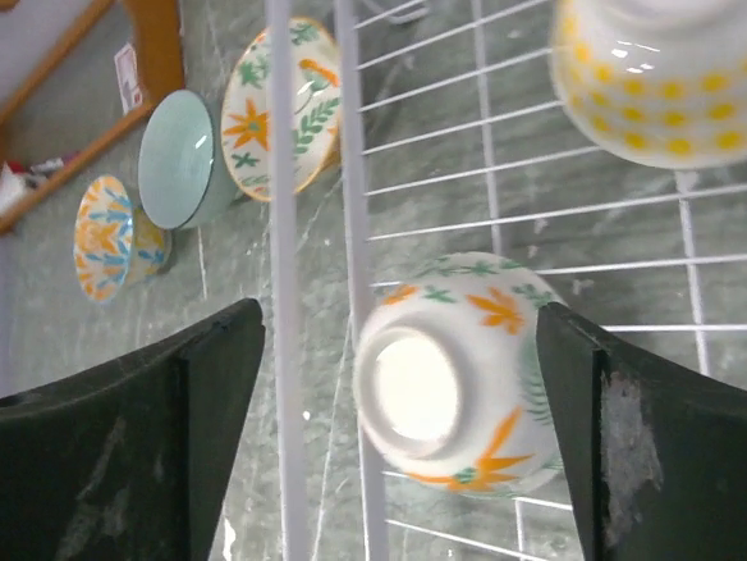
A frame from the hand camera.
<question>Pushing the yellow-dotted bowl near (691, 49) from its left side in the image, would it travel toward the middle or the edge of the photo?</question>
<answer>the edge</answer>
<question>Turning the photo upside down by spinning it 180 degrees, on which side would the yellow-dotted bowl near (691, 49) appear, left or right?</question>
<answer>left</answer>
